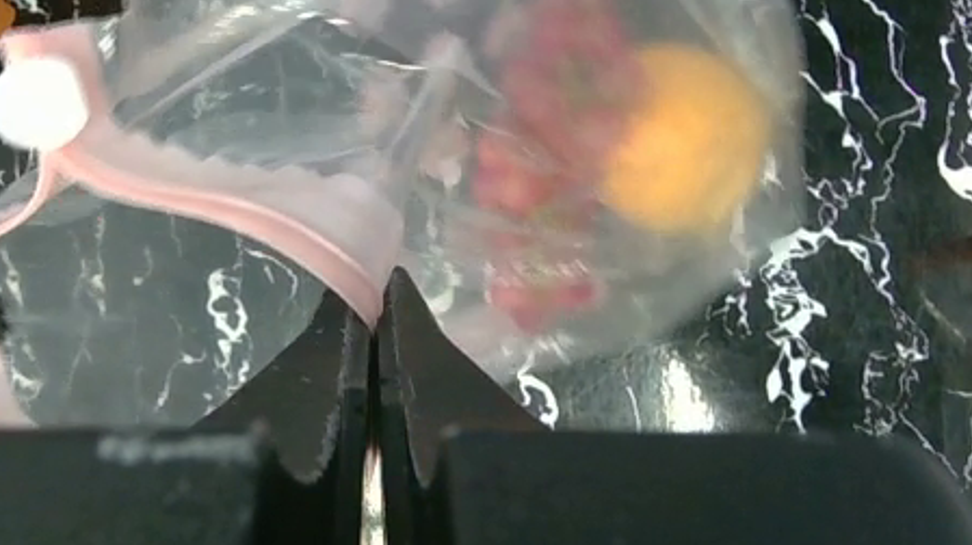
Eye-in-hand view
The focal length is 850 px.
the orange-yellow round fruit at (685, 165) width across ... 2.7 inches.
